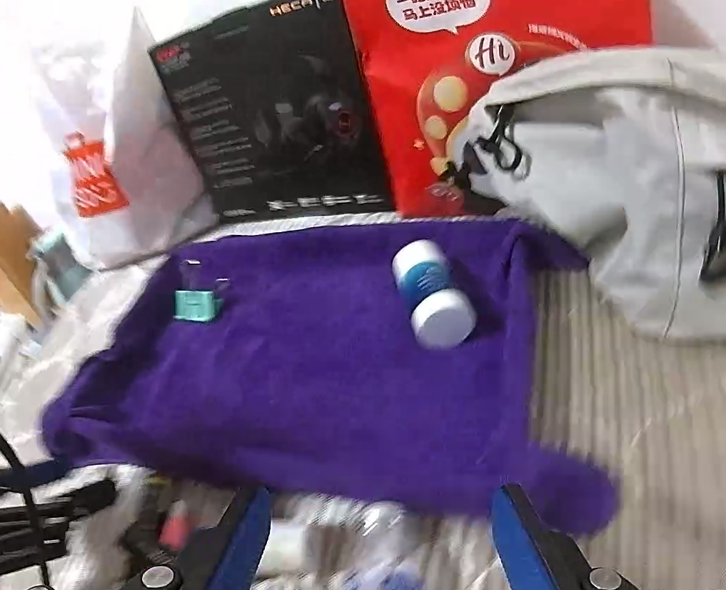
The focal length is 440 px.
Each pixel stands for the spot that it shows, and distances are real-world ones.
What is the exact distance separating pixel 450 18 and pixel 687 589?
378mm

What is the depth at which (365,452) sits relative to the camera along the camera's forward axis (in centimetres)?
23.5

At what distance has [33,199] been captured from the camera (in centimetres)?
74.0

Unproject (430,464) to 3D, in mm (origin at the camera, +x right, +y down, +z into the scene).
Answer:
(36, 89, 219)

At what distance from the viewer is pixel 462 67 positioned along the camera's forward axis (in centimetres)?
29.4

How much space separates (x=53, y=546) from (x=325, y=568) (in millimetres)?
147

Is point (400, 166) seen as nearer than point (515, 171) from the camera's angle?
No

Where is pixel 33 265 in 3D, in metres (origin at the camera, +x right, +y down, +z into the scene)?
(-0.746, -0.107, 0.798)

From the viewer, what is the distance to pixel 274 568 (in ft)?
0.593

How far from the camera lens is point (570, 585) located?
0.062 m

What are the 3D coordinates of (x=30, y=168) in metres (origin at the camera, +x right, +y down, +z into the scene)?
(-0.666, -0.293, 0.678)

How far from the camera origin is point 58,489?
27.5cm

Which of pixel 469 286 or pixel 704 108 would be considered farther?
pixel 469 286

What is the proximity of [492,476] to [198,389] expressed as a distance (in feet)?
0.742

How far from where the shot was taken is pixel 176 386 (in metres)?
0.317

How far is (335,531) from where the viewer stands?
20.7 centimetres

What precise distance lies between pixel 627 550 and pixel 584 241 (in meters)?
0.184

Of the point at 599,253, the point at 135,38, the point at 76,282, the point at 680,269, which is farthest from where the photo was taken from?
the point at 76,282

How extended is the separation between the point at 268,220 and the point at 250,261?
4.18 inches

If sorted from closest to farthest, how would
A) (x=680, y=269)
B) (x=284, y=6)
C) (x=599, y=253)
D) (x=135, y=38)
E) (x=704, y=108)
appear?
(x=704, y=108)
(x=680, y=269)
(x=599, y=253)
(x=284, y=6)
(x=135, y=38)

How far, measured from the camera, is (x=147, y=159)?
1.367 feet

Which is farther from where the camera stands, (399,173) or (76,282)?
(76,282)

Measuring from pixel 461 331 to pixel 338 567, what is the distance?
158mm
